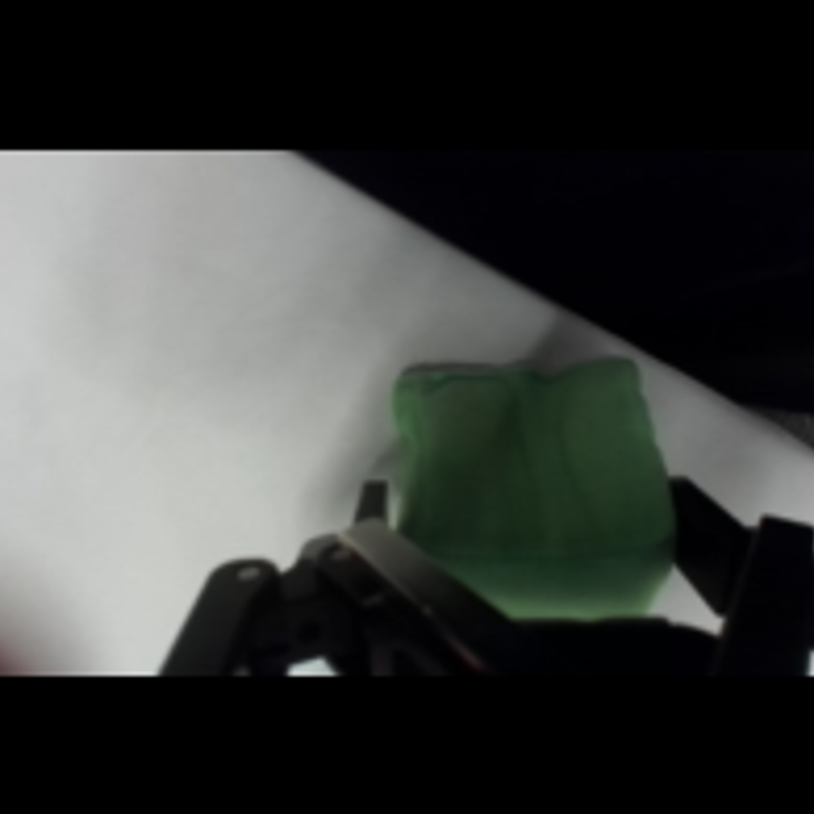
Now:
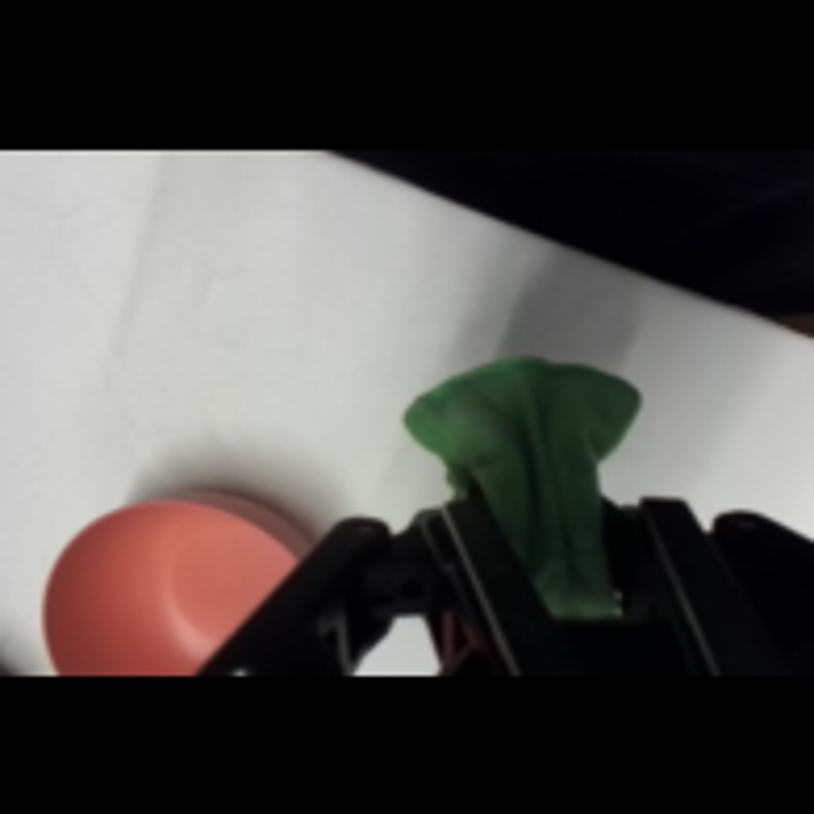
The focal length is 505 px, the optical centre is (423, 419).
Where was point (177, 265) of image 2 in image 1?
out of view
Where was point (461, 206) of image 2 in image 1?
[342, 181]
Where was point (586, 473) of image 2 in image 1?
moved
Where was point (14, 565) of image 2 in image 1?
out of view
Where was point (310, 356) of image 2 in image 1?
[44, 404]
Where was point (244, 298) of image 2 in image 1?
out of view
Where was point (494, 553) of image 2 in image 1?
on the gripper
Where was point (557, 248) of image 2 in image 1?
[501, 282]
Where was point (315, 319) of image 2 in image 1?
[56, 339]
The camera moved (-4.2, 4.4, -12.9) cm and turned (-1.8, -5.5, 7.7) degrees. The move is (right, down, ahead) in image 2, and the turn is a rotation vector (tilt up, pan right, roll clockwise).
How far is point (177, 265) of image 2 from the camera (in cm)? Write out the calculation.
In image 1: out of view, so can't triangulate
Depth ≈ 30.6 cm
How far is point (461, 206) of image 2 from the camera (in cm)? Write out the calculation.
In image 1: (342, 181)
Lens distortion: small
Without the rotation = (342, 181) rotated by (1.8, 5.5, -7.7) degrees = (358, 175)
Shift in x = 358 - 461 = -103 px
Pixels from centre = 358 - 423 = -65 px
Depth = (focal length * move right - pixels from centre * move ahead) / shift = (505 * (-4.2) - (-65) * (-12.9)) / (-103) = (-2121 - 838.5) / (-103) = -2959.5 / (-103) = 28.7 cm
